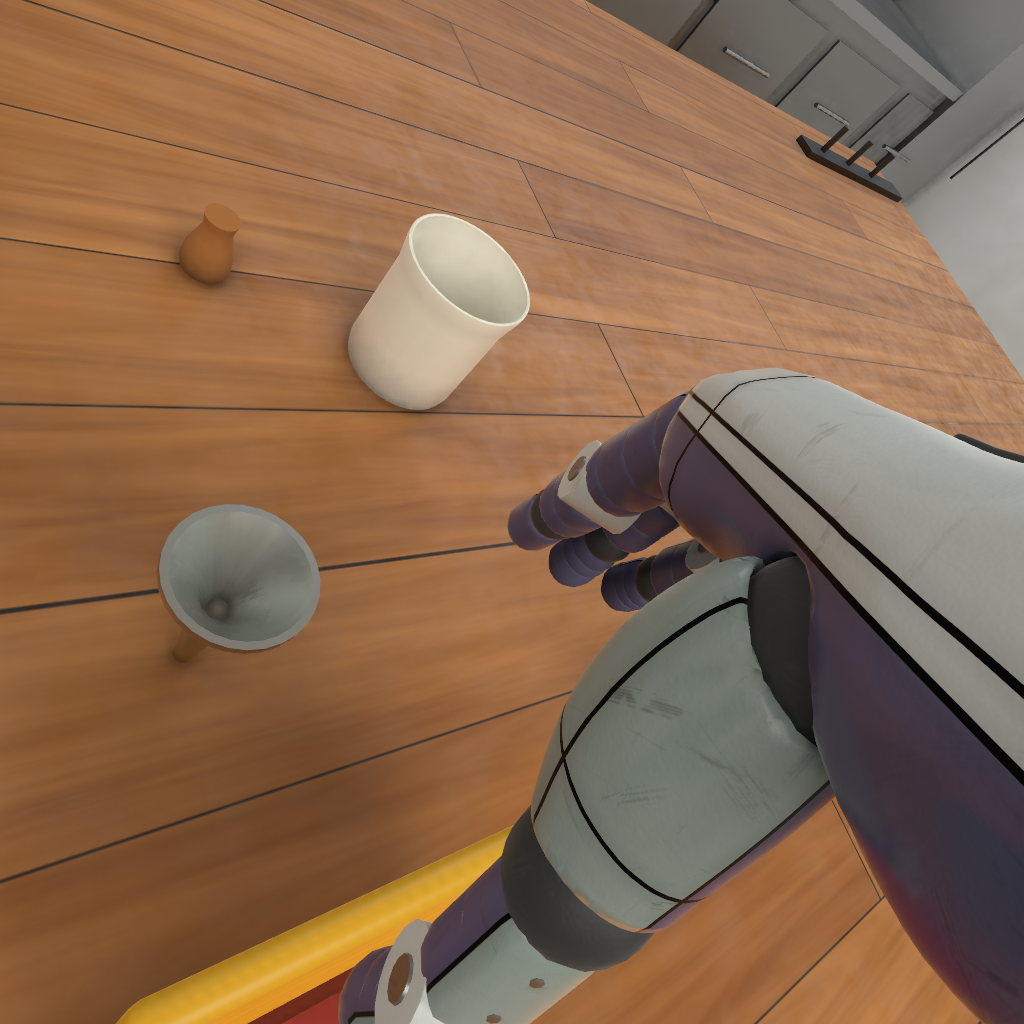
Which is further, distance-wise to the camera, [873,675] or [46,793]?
[46,793]

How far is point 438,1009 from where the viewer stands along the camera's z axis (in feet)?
0.35

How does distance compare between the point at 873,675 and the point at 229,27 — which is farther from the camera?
the point at 229,27

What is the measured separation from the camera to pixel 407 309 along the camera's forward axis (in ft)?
1.84

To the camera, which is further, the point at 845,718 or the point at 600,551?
the point at 600,551

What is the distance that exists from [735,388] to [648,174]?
1.21 metres

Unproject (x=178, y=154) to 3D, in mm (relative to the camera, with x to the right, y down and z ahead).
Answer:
(-276, -295, 623)

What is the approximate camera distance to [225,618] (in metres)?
0.39

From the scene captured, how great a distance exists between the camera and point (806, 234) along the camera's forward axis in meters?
1.53

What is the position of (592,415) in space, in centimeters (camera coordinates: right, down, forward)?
(8.4, -10.1, 78.7)

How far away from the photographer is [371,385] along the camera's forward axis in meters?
0.62

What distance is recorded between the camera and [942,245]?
412.8cm

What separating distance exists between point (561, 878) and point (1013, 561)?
6.2 centimetres

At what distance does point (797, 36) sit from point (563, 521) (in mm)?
3415

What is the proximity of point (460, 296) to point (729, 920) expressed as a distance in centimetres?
54.3

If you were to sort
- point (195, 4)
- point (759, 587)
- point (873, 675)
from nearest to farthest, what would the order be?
1. point (873, 675)
2. point (759, 587)
3. point (195, 4)

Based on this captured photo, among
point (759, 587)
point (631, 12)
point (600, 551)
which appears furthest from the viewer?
point (631, 12)

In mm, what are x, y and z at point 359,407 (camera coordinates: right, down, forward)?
(-122, -84, 604)

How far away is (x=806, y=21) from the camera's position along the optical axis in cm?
281.6

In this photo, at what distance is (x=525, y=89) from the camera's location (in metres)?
1.08

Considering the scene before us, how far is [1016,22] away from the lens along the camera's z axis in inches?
132.61

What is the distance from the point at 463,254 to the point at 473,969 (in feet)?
1.92

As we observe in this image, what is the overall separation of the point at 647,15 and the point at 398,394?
9.174 feet
